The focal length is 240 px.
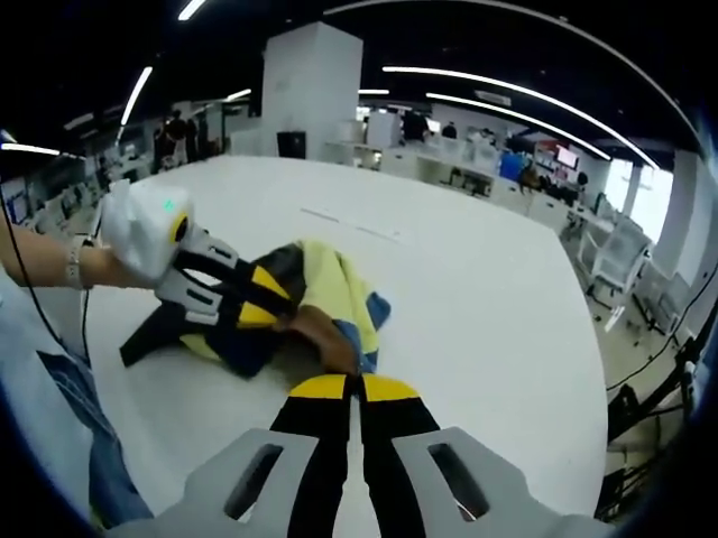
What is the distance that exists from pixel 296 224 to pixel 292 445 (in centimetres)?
49.6

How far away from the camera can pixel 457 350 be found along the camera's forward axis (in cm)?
25.5

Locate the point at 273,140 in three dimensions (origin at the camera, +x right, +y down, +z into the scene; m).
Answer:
(-0.813, -1.290, 2.026)

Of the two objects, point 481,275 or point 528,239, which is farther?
point 528,239

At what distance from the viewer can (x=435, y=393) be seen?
20.8 cm

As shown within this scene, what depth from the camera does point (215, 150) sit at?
4427 millimetres

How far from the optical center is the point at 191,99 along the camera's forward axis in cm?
343.0

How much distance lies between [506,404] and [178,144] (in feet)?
19.886

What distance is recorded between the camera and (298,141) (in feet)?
8.322

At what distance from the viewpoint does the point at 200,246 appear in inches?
7.97

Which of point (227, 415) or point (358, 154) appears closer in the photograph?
point (227, 415)

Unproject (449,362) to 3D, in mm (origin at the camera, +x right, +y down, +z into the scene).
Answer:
(107, 105, 240)

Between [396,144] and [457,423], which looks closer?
[457,423]

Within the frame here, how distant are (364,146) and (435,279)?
2388 mm

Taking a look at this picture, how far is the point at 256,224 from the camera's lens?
504 millimetres

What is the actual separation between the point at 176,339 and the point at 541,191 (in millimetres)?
2529

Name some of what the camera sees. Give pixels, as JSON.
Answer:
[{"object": "garment", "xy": [321, 304]}]

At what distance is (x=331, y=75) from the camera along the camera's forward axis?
2.392 meters
